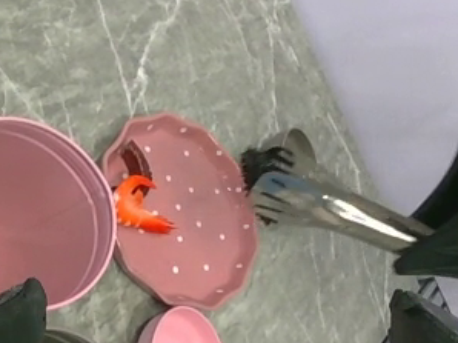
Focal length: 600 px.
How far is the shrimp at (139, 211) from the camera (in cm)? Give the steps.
Physical span ≈ 5.1 cm
Opposite edges: (126, 181), (149, 231)
Span in the image = √((149 - 126)² + (231 - 181)²) = 55 px
Distance from the camera = focal length × physical span / span in the image = 600 × 5.1 / 55 = 55.6 cm
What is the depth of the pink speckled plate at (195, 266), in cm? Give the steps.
Physical span ≈ 19.4 cm
Opposite edges: (166, 114), (197, 308)
Span in the image = √((197 - 166)² + (308 - 114)²) = 196 px
Distance from the camera = focal length × physical span / span in the image = 600 × 19.4 / 196 = 59.4 cm
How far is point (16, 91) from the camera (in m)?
0.503
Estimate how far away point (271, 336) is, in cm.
65.5
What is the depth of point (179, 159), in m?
0.610
